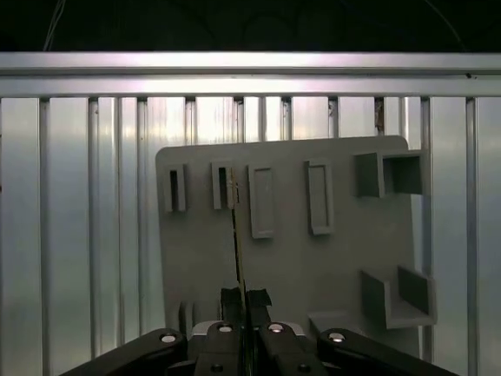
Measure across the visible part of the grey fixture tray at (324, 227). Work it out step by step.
Actual size ≈ 20.5 cm
Edges: (162, 257), (412, 244)
Size in pixels = √((412 - 162)² + (257 - 244)²) = 250 px
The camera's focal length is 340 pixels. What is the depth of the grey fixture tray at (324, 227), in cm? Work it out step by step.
Distance = focal length × actual size / size in pixels = 340 × 20.5 / 250 = 27.9 cm
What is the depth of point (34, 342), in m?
0.28
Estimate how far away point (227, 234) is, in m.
0.28
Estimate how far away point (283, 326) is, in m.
0.12
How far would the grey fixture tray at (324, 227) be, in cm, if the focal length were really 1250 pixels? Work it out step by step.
Distance = focal length × actual size / size in pixels = 1250 × 20.5 / 250 = 102.5 cm
